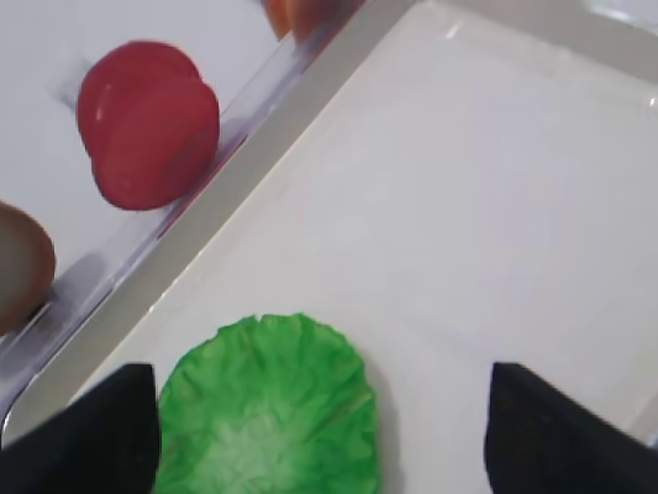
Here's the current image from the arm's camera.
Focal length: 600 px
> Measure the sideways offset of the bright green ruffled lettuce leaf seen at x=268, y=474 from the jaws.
left 24 mm
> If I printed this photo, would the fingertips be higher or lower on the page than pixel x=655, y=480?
higher
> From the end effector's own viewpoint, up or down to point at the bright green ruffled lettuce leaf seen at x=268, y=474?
down
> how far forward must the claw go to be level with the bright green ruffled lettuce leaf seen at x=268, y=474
about 116 mm
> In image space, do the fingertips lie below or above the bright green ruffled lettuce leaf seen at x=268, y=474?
above
